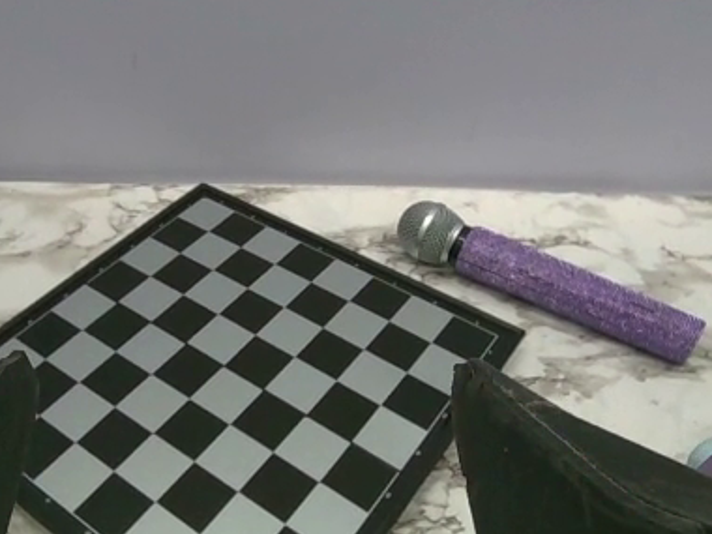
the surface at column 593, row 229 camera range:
69.1 centimetres
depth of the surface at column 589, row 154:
71.5 centimetres
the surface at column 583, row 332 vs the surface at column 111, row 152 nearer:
the surface at column 583, row 332
